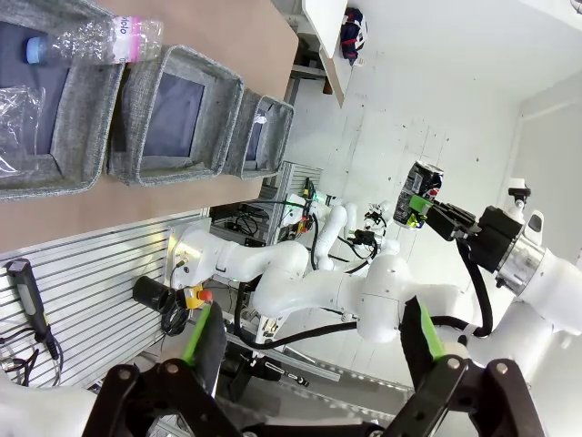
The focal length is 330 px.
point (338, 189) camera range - 3.74 meters
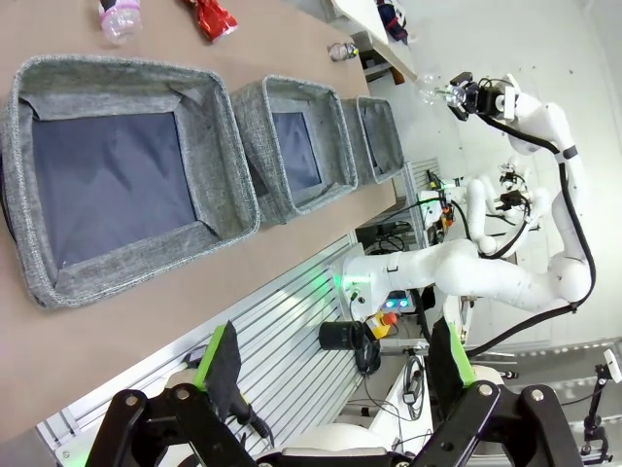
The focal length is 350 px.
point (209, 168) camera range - 0.47 meters
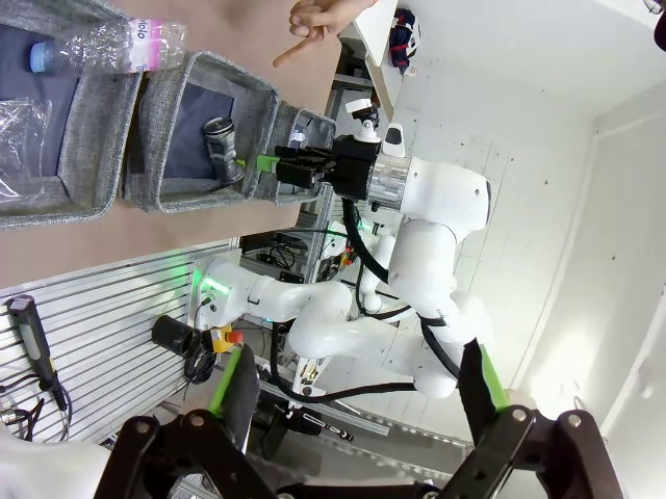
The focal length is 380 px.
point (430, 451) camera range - 3.83 meters
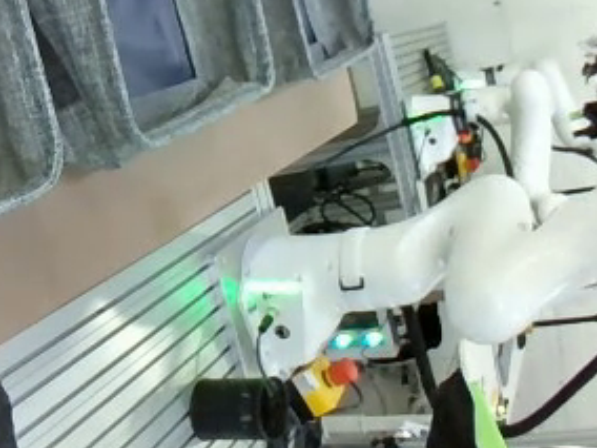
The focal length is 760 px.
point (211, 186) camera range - 0.75 meters
